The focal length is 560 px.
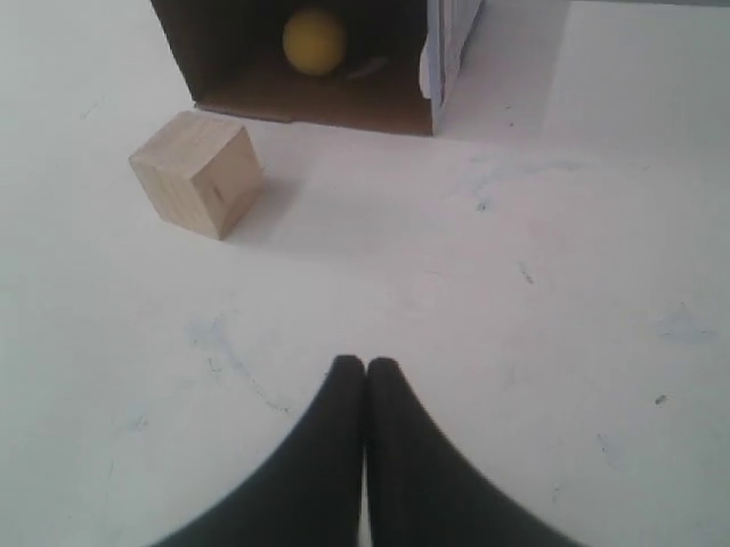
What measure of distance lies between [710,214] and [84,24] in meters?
0.681

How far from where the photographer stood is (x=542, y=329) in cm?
35.1

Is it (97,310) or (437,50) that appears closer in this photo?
(97,310)

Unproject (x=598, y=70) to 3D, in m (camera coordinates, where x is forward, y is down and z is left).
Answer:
(0.517, -0.165, -0.214)

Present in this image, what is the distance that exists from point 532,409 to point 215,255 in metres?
0.244

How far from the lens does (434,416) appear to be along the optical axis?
32.2cm

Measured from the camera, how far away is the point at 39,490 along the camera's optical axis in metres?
0.318

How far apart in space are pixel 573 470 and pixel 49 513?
282mm

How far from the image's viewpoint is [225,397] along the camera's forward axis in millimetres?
343

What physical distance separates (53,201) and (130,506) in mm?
280

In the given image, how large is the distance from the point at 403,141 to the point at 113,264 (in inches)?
9.86

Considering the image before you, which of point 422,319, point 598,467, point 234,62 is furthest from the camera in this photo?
point 234,62

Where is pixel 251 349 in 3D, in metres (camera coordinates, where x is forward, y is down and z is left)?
(0.363, 0.064, 0.072)

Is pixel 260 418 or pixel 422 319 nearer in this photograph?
pixel 260 418

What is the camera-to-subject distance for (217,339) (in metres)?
0.371

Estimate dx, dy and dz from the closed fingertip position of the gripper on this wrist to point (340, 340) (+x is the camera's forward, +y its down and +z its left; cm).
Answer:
(24.1, 2.6, 1.4)

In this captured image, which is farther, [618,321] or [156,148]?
[156,148]

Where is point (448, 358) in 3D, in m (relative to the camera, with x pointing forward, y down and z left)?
(0.345, 0.066, -0.052)

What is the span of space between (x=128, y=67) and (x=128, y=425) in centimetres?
41.3

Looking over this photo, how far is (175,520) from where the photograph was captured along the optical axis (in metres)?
0.301

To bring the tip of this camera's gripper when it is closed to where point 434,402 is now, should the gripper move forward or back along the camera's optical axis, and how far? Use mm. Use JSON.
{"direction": "forward", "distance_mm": 207}

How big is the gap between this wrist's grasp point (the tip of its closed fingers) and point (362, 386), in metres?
0.020

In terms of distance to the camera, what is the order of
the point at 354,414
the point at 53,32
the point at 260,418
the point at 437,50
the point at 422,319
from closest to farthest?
1. the point at 354,414
2. the point at 260,418
3. the point at 422,319
4. the point at 437,50
5. the point at 53,32

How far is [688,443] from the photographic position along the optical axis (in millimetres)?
299

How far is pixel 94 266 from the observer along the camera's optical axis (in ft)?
1.387

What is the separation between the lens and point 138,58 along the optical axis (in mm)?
612

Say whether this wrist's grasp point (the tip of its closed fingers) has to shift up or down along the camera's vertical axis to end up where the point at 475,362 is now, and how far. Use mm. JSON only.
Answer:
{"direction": "down", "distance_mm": 36}
